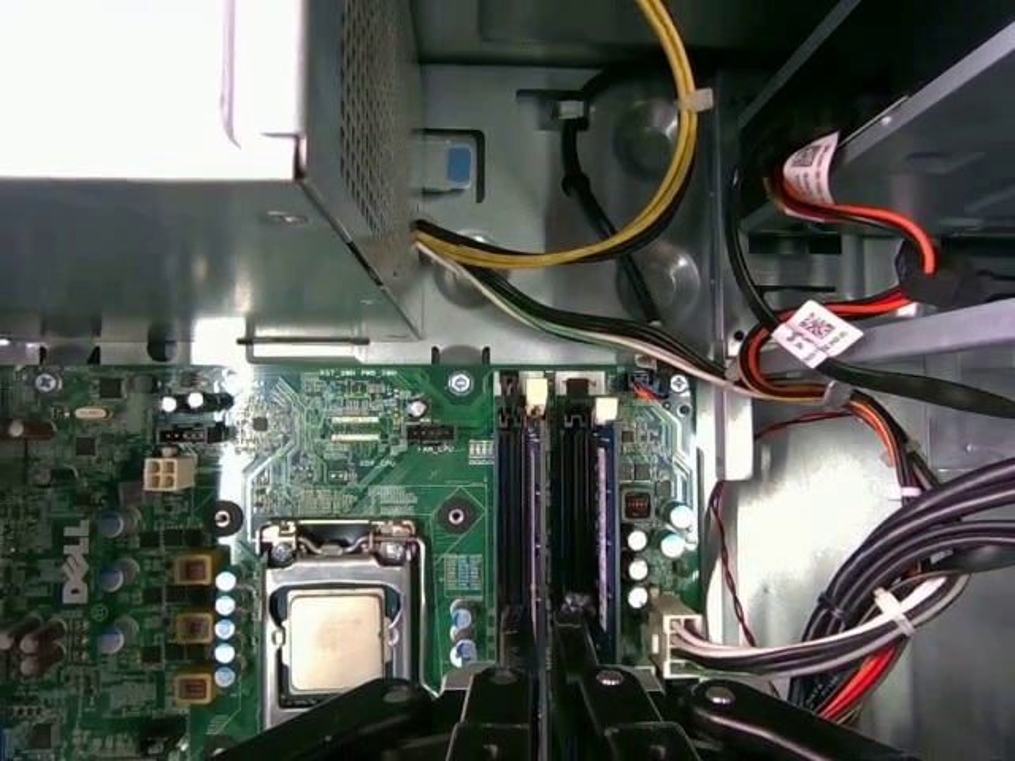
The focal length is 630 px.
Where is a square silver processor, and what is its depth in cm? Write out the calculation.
Location: (337, 627)
Edge pixels: (285, 642), (384, 639)
Apparent size = sqrt((384 - 285)^2 + (642 - 639)^2) = 99 px
Real size: about 3.1 cm
Distance = focal length * real size / apparent size = 630 * 3.1 / 99 = 19.7 cm
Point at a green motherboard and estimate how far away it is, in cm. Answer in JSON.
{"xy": [184, 503], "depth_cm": 20.2}
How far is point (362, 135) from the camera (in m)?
0.10
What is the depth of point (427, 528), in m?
0.21
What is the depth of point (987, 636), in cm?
23.4
